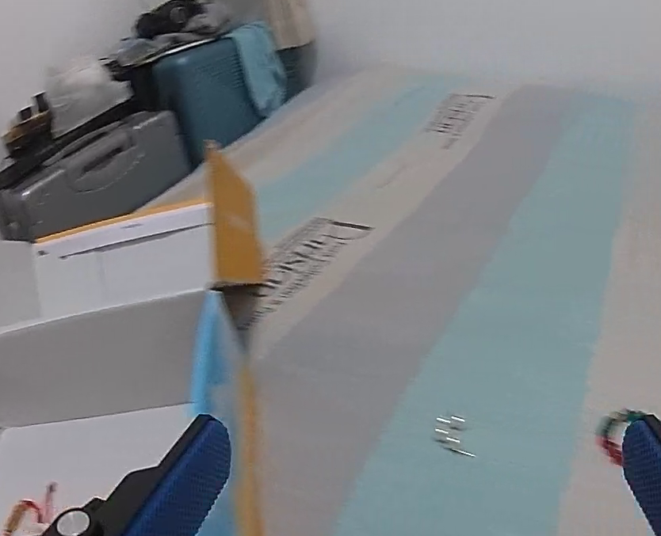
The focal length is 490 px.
Q1. In this picture, how far from the camera is the surface at <422, 326>? A rough figure will do.
A1. about 482 millimetres

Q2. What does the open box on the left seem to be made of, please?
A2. It seems to be made of cardboard.

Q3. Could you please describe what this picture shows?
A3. A gripper with blue fingertips is over a bed with a striped cover, with an open box on the left, some small items on the cover, and suitcases piled in the background.

Q4. Tell me the distance between the surface at <590, 84> and the point at <452, 435>. A rough figure will do.
A4. about 1025 millimetres

Q5. How far does the point at <452, 435> lie from the point of view of this shot? A rough figure will do.
A5. about 358 millimetres

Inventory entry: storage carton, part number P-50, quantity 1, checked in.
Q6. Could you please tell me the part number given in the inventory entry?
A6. The part number is P-50.

